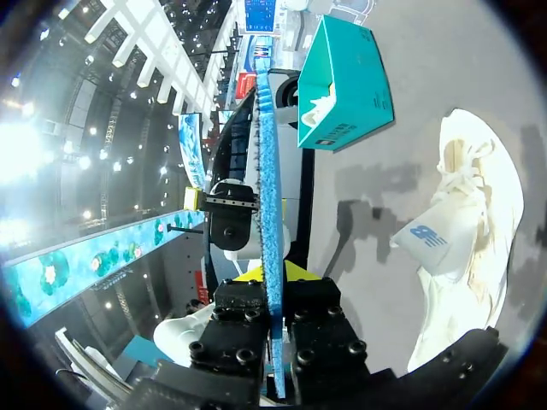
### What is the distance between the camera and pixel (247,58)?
586.5 cm

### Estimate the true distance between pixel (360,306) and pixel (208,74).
884.2 cm

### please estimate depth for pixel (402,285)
24.6 cm

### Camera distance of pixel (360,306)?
37.2 cm

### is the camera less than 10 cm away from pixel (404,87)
nope

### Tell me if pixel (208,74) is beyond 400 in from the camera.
nope

